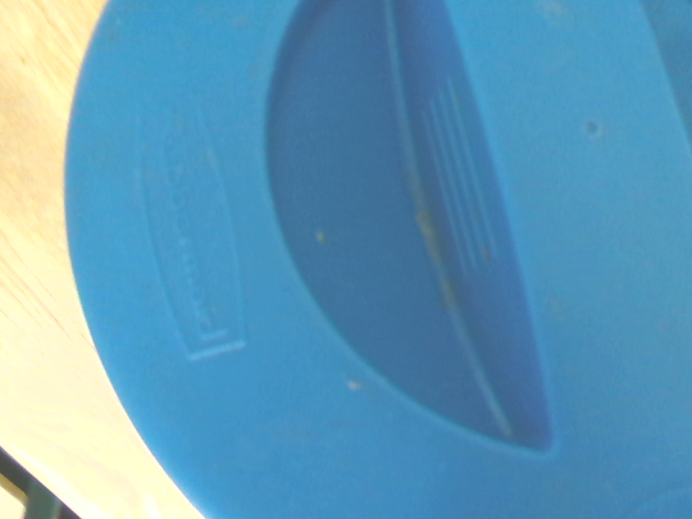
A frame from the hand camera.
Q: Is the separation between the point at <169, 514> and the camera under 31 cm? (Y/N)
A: N
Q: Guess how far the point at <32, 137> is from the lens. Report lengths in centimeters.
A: 38 cm
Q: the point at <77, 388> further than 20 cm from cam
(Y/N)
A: Y
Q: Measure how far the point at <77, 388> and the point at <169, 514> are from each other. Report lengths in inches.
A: 5 in
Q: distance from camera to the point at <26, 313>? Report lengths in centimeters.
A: 43 cm
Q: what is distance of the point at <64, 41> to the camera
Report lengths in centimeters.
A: 35 cm
